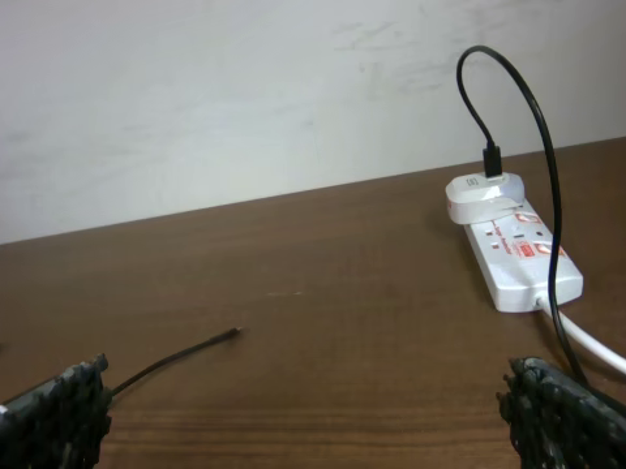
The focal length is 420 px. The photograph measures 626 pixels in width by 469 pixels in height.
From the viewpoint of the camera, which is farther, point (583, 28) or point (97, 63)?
point (97, 63)

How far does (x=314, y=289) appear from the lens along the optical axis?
16.54 inches

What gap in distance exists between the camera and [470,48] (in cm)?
46.8

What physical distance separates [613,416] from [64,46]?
695 mm

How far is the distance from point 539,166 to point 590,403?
53.3cm

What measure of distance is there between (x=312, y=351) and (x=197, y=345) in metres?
0.111

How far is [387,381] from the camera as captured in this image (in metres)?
0.305

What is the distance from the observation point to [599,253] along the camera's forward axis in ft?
1.212

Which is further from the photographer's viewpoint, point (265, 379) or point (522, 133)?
point (522, 133)

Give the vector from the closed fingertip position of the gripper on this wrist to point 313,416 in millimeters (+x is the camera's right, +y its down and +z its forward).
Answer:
(1, 91, 198)

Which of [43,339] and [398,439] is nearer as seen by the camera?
[398,439]

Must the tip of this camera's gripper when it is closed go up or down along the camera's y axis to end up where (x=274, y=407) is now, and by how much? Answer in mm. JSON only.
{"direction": "down", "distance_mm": 91}

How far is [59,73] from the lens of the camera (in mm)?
588

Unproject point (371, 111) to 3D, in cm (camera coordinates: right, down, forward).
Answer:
(7.8, -16.6, 57.1)

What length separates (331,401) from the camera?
30.0 centimetres

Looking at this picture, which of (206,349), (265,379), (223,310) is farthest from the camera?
(223,310)

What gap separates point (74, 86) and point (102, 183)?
5.84 inches

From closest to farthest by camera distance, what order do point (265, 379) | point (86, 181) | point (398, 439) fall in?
point (398, 439)
point (265, 379)
point (86, 181)

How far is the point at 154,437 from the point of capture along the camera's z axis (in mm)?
307

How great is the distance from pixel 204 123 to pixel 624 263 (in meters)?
0.518

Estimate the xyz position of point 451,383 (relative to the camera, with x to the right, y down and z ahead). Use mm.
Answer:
(95, 103, 291)

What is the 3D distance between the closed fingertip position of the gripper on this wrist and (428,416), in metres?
0.211

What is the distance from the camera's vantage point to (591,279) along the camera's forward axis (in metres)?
0.345

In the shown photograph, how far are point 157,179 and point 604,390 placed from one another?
606mm

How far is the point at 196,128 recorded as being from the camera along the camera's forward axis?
1.992ft

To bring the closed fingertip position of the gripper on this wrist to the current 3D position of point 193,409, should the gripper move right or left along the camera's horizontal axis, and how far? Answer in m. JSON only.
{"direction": "left", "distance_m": 0.090}

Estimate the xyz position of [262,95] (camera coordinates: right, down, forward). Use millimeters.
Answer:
(-68, -189, 575)
